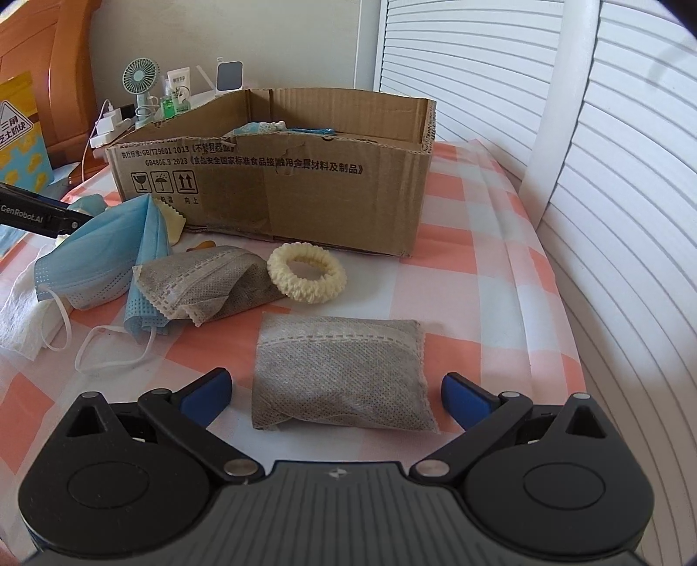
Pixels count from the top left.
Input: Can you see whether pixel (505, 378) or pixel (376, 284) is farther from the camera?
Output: pixel (376, 284)
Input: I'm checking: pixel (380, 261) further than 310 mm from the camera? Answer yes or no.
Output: no
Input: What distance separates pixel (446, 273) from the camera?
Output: 209 mm
